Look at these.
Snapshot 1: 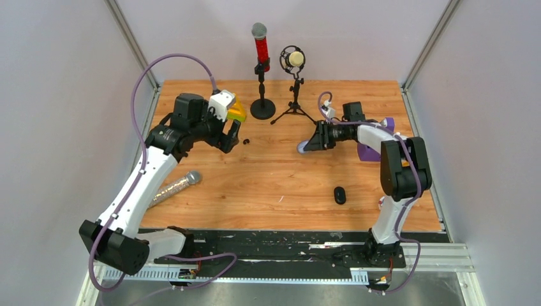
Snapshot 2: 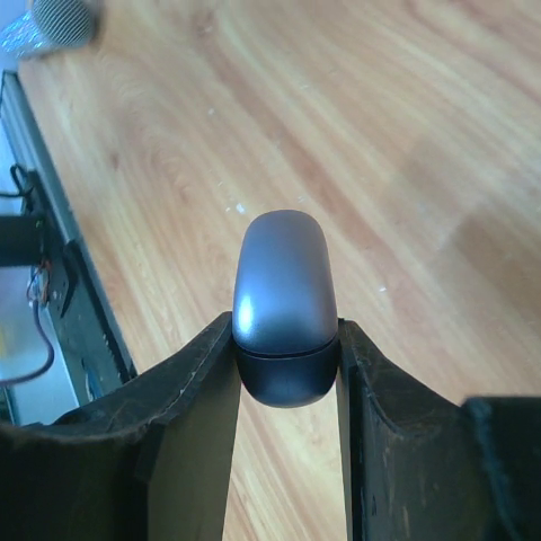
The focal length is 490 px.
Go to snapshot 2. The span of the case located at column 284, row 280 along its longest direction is 55 millimetres.
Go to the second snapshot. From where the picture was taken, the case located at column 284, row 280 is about 122 millimetres away.
